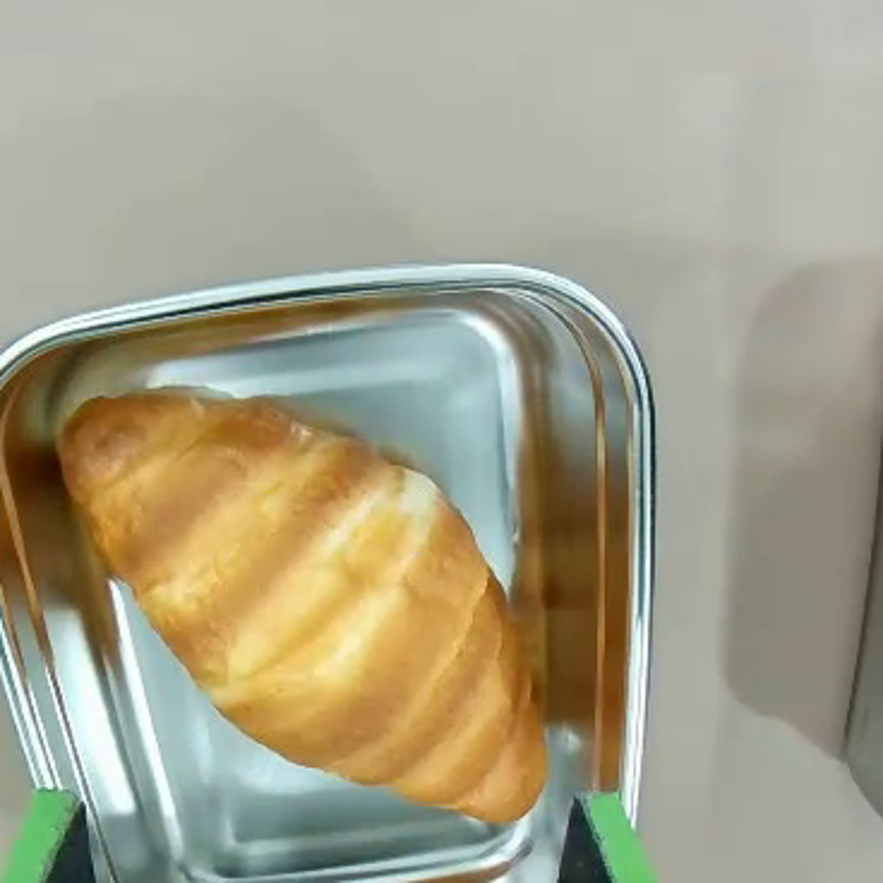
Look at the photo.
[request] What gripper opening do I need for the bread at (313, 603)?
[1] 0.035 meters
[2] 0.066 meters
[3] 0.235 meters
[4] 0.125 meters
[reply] [2] 0.066 meters
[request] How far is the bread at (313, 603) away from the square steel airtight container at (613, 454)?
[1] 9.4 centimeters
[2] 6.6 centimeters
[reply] [2] 6.6 centimeters
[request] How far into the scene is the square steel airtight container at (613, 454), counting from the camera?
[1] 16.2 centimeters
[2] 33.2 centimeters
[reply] [1] 16.2 centimeters
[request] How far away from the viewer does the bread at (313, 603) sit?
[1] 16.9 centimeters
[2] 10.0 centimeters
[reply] [1] 16.9 centimeters
